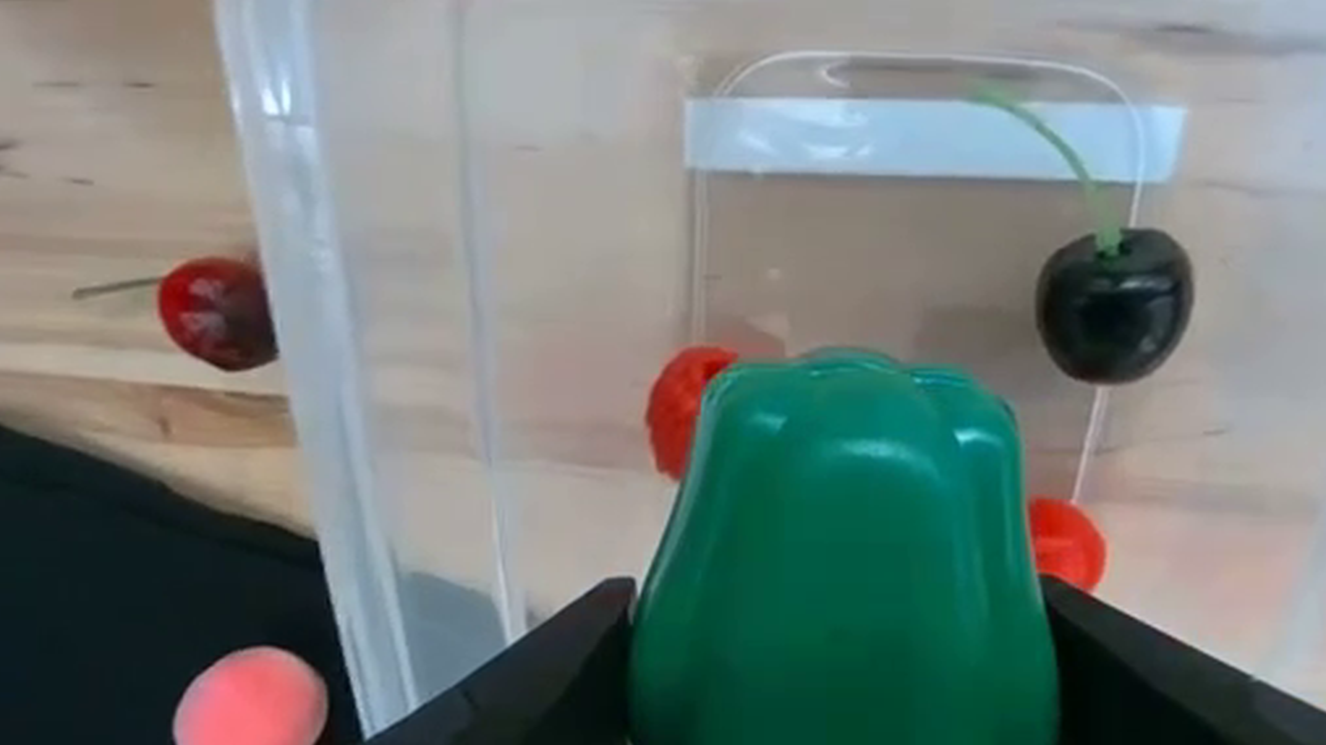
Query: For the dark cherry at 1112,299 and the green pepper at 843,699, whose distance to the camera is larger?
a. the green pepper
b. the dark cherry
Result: b.
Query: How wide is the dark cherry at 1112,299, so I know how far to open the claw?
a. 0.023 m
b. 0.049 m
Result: a.
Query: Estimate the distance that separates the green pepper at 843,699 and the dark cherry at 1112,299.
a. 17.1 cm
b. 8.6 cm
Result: b.
